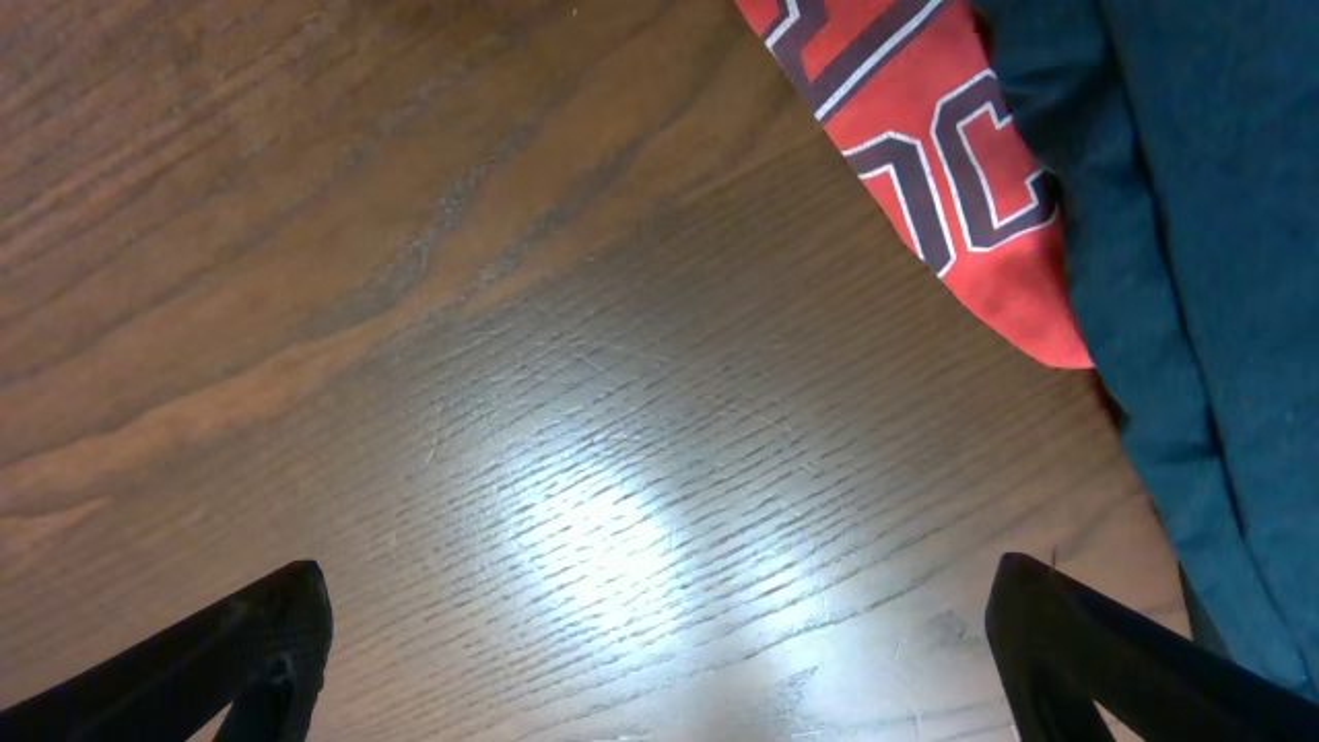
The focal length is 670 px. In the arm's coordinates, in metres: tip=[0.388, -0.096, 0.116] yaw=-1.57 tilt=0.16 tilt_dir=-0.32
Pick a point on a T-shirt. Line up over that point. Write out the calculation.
T-shirt: at (881, 58)
Spot straight below the gripper: (636, 368)
Gap right in the picture ≈ 0.066 m
Gap up in the picture ≈ 0.091 m
Picture right, in the arm's axes = (cos(yaw), sin(yaw)) = (cos(-1.57), sin(-1.57)) = (0.001, -1.000)
Picture up, in the arm's axes = (-sin(yaw), cos(yaw)) = (1.000, 0.001)
Move = gap right * picture right + gap up * picture up = 0.066 * (0.001, -1.000) + 0.091 * (1.000, 0.001) = (0.091, -0.066) m
Goal = tip + move = (0.388, -0.096) + (0.091, -0.066) = (0.479, -0.162) m
Length of the move = sqrt(0.091^2 + (-0.066)^2) = 0.112 m
Lined up before the move (within 0.02 m)? 0.112 >= 0.02, so no
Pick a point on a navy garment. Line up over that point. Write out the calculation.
Navy garment: at (1161, 89)
Spot straight below the gripper: (636, 368)
Gap right in the picture ≈ 0.123 m
Gap up in the picture ≈ 0.080 m
Picture right, in the arm's axes = (cos(yaw), sin(yaw)) = (cos(-1.57), sin(-1.57)) = (0.001, -1.000)
Picture up, in the arm's axes = (-sin(yaw), cos(yaw)) = (1.000, 0.001)
Move = gap right * picture right + gap up * picture up = 0.123 * (0.001, -1.000) + 0.080 * (1.000, 0.001) = (0.080, -0.123) m
Goal = tip + move = (0.388, -0.096) + (0.080, -0.123) = (0.468, -0.219) m
Length of the move = sqrt(0.080^2 + (-0.123)^2) = 0.147 m
Lined up before the move (within 0.02 m)? 0.147 >= 0.02, so no
